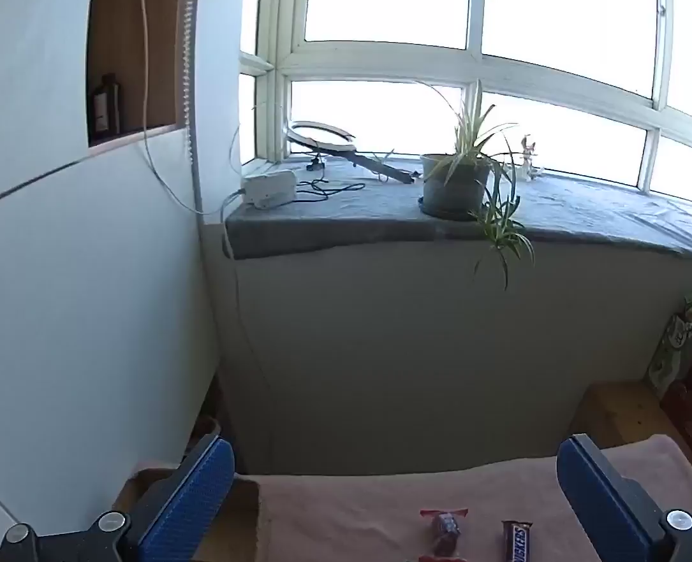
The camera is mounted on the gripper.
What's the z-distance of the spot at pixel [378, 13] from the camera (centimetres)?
130.0 centimetres
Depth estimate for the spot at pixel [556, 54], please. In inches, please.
50.5 inches
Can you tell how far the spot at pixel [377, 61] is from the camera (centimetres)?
134.0 centimetres
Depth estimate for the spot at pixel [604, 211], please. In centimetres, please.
95.0 centimetres
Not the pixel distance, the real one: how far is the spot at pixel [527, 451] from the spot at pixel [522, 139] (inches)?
47.4 inches
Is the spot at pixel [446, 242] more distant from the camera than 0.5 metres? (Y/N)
Y
